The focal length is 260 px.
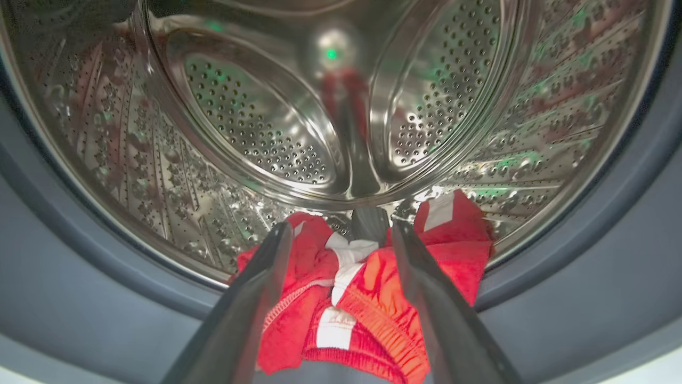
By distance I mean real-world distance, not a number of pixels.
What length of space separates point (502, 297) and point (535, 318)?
21mm

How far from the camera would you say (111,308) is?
0.152 m

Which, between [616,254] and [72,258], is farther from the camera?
[72,258]

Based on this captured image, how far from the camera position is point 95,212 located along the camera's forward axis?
174 millimetres

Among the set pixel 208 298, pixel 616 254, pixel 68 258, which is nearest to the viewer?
pixel 616 254

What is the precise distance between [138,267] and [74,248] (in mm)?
39

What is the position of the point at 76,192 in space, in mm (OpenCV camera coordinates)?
(-182, -10, 170)

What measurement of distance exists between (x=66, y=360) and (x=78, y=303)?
0.031m

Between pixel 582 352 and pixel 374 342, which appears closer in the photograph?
pixel 582 352

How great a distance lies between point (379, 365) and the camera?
0.508 ft

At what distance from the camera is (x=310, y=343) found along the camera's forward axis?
0.529ft

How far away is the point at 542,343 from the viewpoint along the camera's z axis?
0.406 ft

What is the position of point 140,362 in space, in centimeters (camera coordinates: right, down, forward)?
(-11.5, 8.9, 14.3)

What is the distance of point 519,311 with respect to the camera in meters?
0.137

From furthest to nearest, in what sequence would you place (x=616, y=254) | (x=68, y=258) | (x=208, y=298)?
1. (x=208, y=298)
2. (x=68, y=258)
3. (x=616, y=254)

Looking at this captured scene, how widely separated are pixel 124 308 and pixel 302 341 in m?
0.114

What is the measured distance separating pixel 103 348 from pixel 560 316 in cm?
23.7

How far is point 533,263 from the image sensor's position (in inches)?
5.44

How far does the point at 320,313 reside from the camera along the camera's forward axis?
168mm

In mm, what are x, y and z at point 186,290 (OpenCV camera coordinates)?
(-115, 62, 189)

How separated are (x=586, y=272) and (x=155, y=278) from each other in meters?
0.256

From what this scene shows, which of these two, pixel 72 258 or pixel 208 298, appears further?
pixel 208 298

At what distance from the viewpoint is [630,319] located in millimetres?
99
